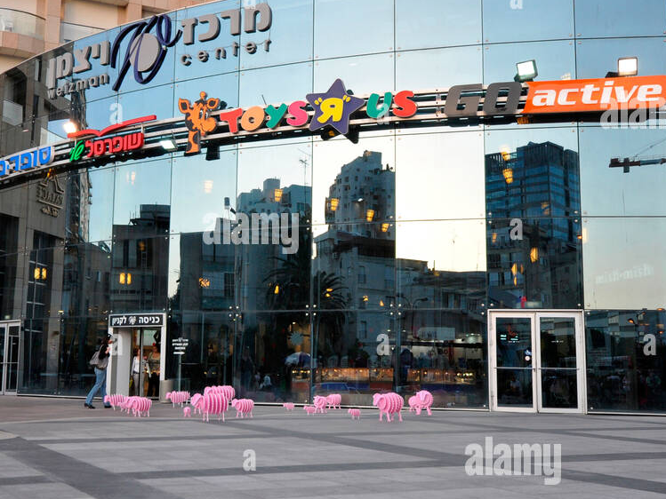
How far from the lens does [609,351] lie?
21.1 meters

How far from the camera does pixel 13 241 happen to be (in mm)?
28622

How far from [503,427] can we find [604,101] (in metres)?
9.81

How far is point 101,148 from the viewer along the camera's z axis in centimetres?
2560

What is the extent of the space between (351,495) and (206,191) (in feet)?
56.3

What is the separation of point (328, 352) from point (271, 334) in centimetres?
176

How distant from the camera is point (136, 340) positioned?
24.6m

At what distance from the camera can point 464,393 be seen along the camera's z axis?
21.5m

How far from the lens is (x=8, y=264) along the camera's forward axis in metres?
28.8

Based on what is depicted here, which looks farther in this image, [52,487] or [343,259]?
[343,259]

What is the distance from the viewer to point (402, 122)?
22.8 meters

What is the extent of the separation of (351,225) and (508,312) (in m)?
4.77

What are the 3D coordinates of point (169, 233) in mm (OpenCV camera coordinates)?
(-5039, -480, 24431)

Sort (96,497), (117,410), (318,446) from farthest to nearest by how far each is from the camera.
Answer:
(117,410) > (318,446) > (96,497)

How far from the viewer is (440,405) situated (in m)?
21.5

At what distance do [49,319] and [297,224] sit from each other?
969 cm

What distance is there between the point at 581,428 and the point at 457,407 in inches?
191

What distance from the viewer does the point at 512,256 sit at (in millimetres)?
21738

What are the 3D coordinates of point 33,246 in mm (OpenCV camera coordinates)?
(-10626, -118, 27694)

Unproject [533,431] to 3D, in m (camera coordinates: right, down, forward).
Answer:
(3.73, 3.44, 15.52)

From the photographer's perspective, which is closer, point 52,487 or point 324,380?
point 52,487

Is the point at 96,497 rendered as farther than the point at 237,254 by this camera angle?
No

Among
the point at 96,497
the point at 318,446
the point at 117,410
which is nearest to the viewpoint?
the point at 96,497
